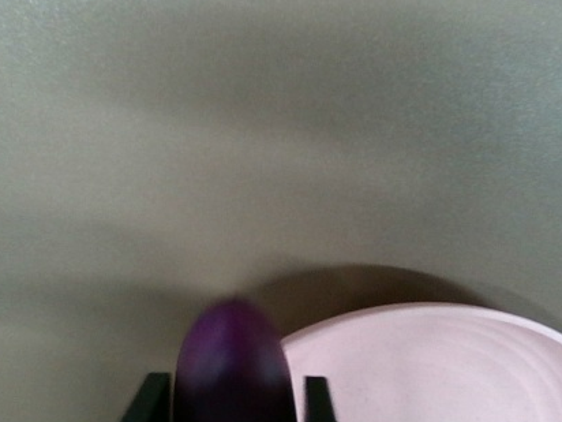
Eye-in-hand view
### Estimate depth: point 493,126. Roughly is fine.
approximately 188 millimetres

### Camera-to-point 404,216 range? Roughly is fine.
approximately 196 millimetres

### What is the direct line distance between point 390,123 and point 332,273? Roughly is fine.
approximately 59 millimetres

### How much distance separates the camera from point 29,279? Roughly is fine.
approximately 190 millimetres

